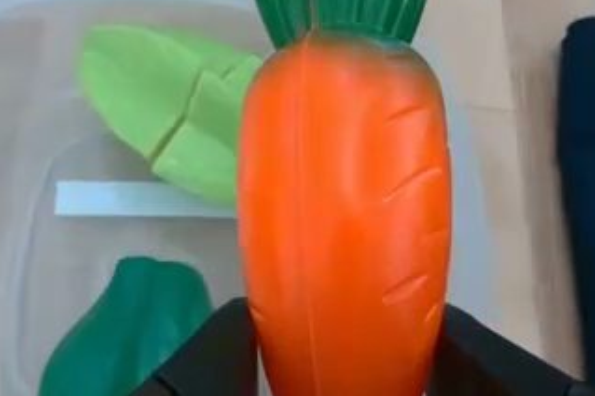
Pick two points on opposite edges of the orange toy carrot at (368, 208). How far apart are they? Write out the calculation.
Real size ≈ 3.4 cm
Edges: (239, 208), (450, 208)
Size in pixels = 450 - 239 = 211 px
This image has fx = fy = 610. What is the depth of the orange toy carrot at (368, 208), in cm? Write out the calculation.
Distance from the camera = focal length × real size / size in pixels = 610 × 3.4 / 211 = 9.8 cm
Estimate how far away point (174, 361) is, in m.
0.081
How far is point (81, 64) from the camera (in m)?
0.185
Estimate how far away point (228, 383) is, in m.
0.075
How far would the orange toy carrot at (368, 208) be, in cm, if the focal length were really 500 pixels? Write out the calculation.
Distance from the camera = focal length × real size / size in pixels = 500 × 3.4 / 211 = 8.1 cm
